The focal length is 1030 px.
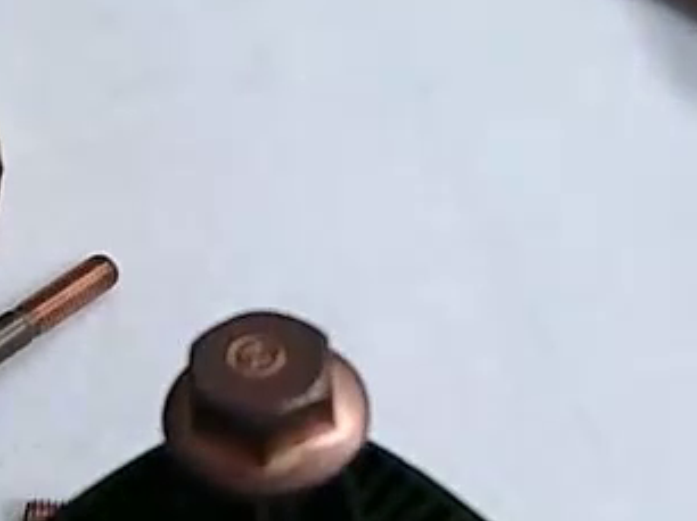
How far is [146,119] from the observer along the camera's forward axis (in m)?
0.30

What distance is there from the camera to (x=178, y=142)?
0.999ft

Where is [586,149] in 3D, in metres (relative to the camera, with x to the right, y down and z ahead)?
(0.083, -0.039, 0.366)

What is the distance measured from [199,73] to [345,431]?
22.5 cm

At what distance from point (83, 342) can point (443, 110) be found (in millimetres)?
152

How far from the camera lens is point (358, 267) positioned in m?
0.31

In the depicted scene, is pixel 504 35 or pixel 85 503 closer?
pixel 85 503

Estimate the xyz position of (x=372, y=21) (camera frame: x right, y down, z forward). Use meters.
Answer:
(0.008, -0.083, 0.359)

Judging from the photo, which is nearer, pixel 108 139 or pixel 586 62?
pixel 108 139

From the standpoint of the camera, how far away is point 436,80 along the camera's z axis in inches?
14.02

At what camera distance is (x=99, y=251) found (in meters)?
0.28

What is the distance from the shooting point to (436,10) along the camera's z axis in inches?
14.67

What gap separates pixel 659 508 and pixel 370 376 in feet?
0.31

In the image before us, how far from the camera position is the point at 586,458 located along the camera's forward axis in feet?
0.99

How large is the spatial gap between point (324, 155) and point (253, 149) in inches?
0.91

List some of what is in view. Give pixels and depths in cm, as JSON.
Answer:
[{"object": "copper bolt", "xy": [265, 394], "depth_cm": 11.2}]

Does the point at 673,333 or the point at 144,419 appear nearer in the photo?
the point at 144,419

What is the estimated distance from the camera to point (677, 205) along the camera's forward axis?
14.52 inches
